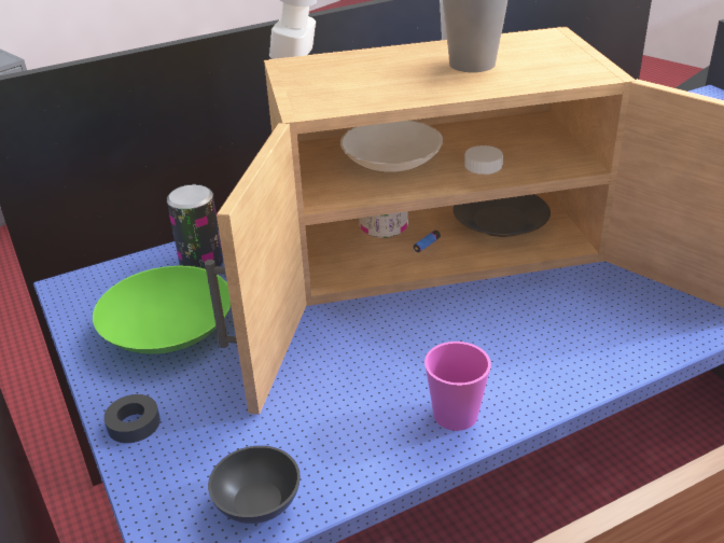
Depth reading at the cup at column 455, row 398?
=> Approximately 90.5 cm
Estimate how far from the lens the bowl at column 254, row 484 is.
=> Approximately 88.5 cm
Can you tell how much farther the camera is from the spot at column 662, row 434 than from the cap at column 484, row 159?
=> Approximately 68.4 cm
The cup at column 455, row 398 is how far from the bowl at column 254, row 484?
=> Approximately 23.7 cm
Next: the spot at column 12, row 261 or the spot at column 394, row 73, which is closer to the camera?
=> The spot at column 394, row 73
distance camera the spot at column 505, row 235
=> Approximately 121.5 cm
I wonder if the spot at column 238, row 156 is further away from the camera than the spot at column 666, row 521.
=> Yes
Report the point-to-point distance between the spot at column 505, row 235 and the cap at column 484, row 159.
=> Approximately 13.4 cm
